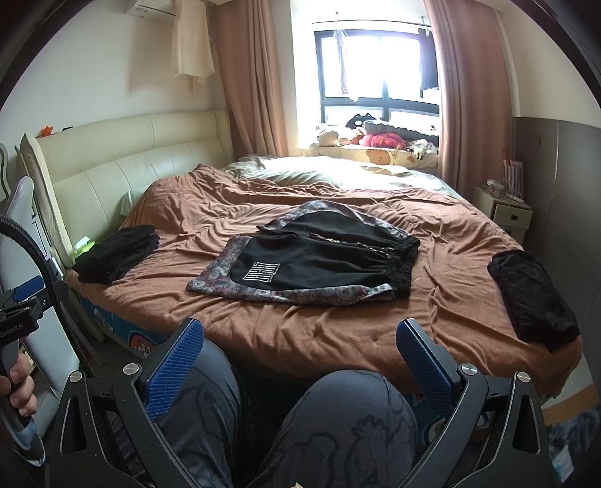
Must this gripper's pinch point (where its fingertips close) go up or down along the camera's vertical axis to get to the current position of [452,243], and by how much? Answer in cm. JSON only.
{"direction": "up", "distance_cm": 7.0}

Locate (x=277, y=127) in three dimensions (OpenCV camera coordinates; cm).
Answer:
(-18.7, -106.6, 176.9)

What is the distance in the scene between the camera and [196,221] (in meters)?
0.962

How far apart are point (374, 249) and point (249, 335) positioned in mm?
379

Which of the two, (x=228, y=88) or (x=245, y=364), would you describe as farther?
(x=228, y=88)

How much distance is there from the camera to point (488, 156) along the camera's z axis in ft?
4.206

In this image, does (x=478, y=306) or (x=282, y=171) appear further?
(x=282, y=171)

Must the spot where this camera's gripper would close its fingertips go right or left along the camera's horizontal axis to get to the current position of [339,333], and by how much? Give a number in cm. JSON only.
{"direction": "right", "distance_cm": 6.9}

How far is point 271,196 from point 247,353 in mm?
831

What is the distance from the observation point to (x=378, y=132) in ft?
6.038

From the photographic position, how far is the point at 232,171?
1.474 m

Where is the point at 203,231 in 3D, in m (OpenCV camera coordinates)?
(-0.390, -0.089, 0.888)

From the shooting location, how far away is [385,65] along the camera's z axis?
1857mm

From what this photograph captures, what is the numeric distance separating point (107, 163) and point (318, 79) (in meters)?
2.441

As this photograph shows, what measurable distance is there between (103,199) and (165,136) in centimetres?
67.2

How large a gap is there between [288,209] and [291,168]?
56.9 centimetres

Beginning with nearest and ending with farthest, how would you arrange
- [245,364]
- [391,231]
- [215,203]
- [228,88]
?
1. [245,364]
2. [391,231]
3. [215,203]
4. [228,88]

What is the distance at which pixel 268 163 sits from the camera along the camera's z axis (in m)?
1.600

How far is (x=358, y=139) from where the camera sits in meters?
1.964

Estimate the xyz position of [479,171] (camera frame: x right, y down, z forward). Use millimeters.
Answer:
(1446, -652, 1364)

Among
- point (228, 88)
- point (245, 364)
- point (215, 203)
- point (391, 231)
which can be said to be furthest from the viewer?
point (228, 88)

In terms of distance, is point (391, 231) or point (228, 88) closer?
point (391, 231)

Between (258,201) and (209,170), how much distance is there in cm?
48.3

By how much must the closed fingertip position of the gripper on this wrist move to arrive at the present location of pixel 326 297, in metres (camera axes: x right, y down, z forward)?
(0.052, 0.049, 0.318)

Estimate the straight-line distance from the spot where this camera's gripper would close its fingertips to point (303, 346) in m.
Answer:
0.264

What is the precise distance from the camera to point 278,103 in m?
1.687

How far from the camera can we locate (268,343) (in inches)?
14.69
